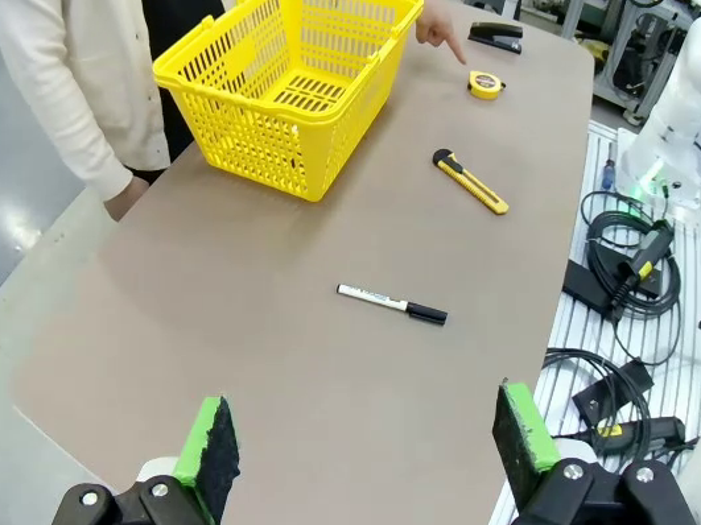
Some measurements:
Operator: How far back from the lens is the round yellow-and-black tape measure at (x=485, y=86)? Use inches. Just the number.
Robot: 31.9
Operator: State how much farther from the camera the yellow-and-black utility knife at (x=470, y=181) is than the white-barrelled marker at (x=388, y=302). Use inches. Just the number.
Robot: 4.3
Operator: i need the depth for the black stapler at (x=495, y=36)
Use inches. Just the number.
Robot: 36.3
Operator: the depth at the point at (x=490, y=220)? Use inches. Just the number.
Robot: 25.9
